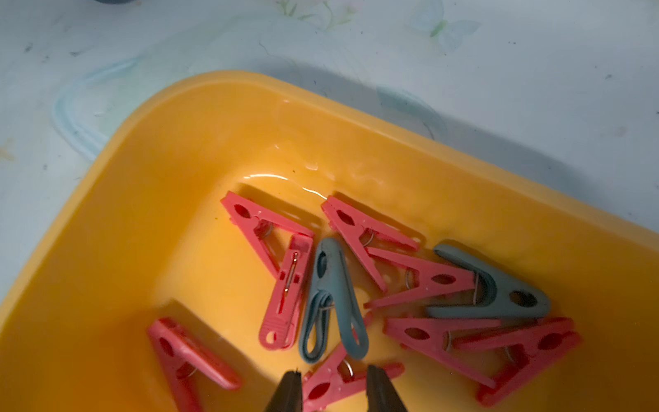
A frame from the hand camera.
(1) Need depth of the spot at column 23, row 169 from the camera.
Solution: 20 cm
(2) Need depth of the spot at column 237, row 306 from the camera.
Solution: 16 cm
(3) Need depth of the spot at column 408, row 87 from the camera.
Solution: 19 cm
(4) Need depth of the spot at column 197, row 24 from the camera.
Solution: 22 cm
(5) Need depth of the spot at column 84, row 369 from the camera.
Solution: 12 cm
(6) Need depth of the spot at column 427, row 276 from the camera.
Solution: 14 cm
